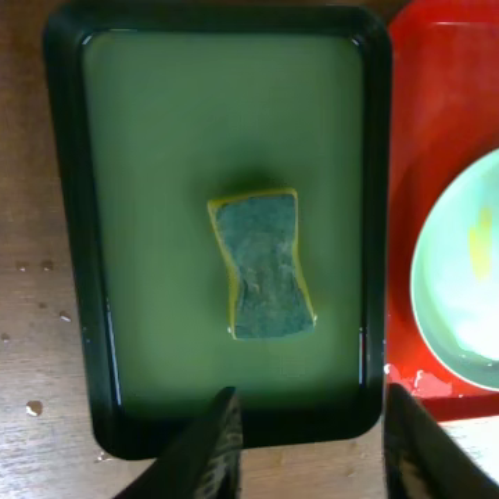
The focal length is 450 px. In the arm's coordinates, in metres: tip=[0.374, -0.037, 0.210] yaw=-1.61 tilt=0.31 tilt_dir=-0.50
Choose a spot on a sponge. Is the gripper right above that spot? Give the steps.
Sponge: at (254, 219)
Spot straight below the gripper: (273, 249)
Gap right in the picture ≈ -0.012 m
Gap up in the picture ≈ 0.020 m
Picture right, in the arm's axes = (cos(yaw), sin(yaw)) = (cos(-1.61), sin(-1.61)) = (-0.039, -0.999)
Picture up, in the arm's axes = (-sin(yaw), cos(yaw)) = (0.999, -0.039)
Move = gap right × picture right + gap up × picture up = -0.012 × (-0.039, -0.999) + 0.020 × (0.999, -0.039) = (0.020, 0.011) m
Target = tip + move = (0.374, -0.037) + (0.020, 0.011) = (0.394, -0.026) m
Distance to move = √(0.020² + 0.011²) = 0.023 m
Lined up (within 0.02 m)? 0.023 ≥ 0.02, so no
